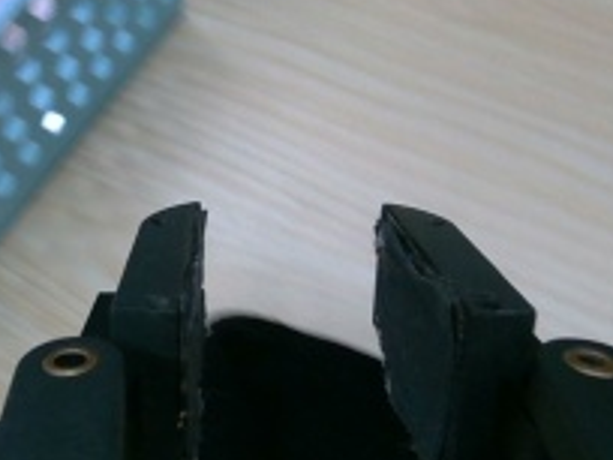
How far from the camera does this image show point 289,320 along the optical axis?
0.748 feet

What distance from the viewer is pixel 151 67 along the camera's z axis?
0.896 ft

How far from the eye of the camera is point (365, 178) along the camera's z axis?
0.253m

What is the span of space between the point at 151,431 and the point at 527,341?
4.4 cm

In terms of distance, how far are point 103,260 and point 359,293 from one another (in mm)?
93

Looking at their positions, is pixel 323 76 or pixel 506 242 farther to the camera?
pixel 323 76

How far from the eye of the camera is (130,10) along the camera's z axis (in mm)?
242

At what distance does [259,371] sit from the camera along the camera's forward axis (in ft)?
0.705

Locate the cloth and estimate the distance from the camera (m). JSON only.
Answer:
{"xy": [274, 455], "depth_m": 0.204}

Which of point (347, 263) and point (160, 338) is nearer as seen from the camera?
point (160, 338)

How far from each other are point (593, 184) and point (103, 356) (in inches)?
8.95

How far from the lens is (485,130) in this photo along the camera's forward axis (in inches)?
10.40

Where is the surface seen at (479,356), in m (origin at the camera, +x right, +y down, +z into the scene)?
(0.019, 0.014, 0.075)

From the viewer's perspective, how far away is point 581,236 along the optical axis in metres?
0.246

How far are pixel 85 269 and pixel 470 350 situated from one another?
0.610 ft

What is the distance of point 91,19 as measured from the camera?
22.0 centimetres

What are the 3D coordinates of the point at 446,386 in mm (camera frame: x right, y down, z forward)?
(16, 18, 78)

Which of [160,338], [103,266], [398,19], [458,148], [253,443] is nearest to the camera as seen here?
[160,338]
